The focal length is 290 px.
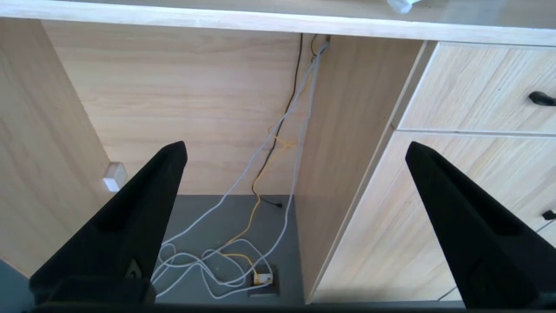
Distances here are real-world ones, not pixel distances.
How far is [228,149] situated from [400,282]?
0.71 m

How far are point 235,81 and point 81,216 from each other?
2.177 feet

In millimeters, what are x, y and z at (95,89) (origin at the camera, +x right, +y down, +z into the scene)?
(-566, -234, 903)

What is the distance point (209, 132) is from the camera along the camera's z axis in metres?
1.04

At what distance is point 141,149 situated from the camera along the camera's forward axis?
1.09 meters

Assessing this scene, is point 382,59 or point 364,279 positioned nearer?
point 382,59

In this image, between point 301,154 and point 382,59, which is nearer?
point 382,59

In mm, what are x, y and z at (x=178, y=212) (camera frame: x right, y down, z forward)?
(-417, 201, 1228)

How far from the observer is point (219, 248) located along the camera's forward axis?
113.0 cm

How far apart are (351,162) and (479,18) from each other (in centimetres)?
31.1

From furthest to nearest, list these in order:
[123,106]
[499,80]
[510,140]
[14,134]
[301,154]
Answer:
[301,154] > [123,106] > [14,134] > [510,140] > [499,80]

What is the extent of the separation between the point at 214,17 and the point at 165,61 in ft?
2.06

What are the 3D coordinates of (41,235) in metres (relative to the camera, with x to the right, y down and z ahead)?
(-0.643, 0.190, 0.799)

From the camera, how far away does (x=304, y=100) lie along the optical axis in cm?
92.2

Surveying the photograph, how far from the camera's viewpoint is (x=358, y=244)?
2.180ft

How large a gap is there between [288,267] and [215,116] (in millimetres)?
614

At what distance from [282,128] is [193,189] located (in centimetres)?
51.1

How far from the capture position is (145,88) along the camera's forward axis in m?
0.90

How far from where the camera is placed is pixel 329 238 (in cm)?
72.4

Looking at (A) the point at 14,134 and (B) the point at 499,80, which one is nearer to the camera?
(B) the point at 499,80

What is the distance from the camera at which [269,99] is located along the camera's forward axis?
3.088ft

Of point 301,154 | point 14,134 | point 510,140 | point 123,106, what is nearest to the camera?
point 510,140

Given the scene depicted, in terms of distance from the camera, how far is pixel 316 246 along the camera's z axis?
851mm
